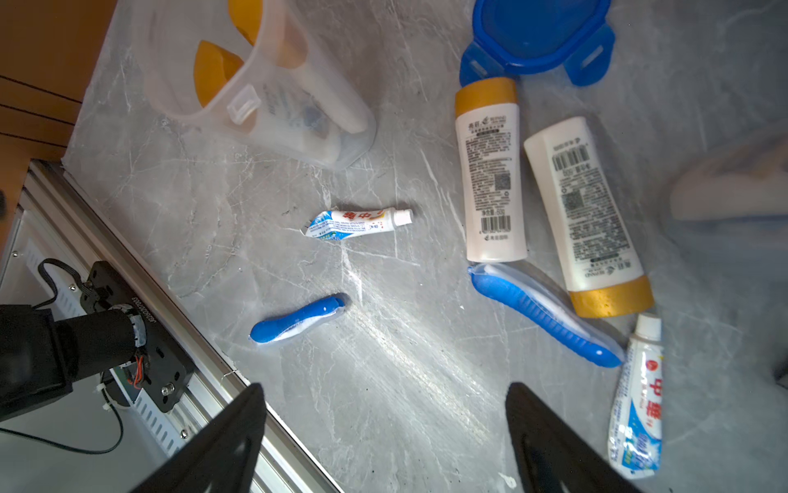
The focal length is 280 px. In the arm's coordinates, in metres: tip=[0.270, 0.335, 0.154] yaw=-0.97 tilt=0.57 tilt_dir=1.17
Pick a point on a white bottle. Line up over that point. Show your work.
White bottle: at (485, 101)
Spot straight below the gripper: (441, 308)
Error right in the image ~ 0.033 m
Error up in the image ~ 0.141 m
Image right, in the arm's axes = (cos(yaw), sin(yaw)) = (cos(-0.97), sin(-0.97)) = (0.565, -0.825)
Image up, in the arm's axes = (-sin(yaw), cos(yaw)) = (0.825, 0.565)
Move = error right * image right + error up * image up = 0.033 * (0.565, -0.825) + 0.141 * (0.825, 0.565) = (0.135, 0.052) m
Target = tip + move = (0.270, 0.335) + (0.135, 0.052) = (0.405, 0.387) m
Length of the move = sqrt(0.135**2 + 0.052**2) = 0.145 m
Lined up before moving (within 0.02 m)? 0.145 >= 0.02, so no
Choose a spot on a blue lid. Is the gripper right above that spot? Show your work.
Blue lid: at (529, 35)
Spot straight below the gripper: (441, 308)
Error right in the image ~ 0.062 m
Error up in the image ~ 0.186 m
Image right, in the arm's axes = (cos(yaw), sin(yaw)) = (cos(-0.97), sin(-0.97)) = (0.565, -0.825)
Image up, in the arm's axes = (-sin(yaw), cos(yaw)) = (0.825, 0.565)
Move = error right * image right + error up * image up = 0.062 * (0.565, -0.825) + 0.186 * (0.825, 0.565) = (0.188, 0.054) m
Target = tip + move = (0.270, 0.335) + (0.188, 0.054) = (0.458, 0.389) m
Length of the move = sqrt(0.188**2 + 0.054**2) = 0.196 m
Lined up (within 0.02 m)? 0.196 >= 0.02, so no
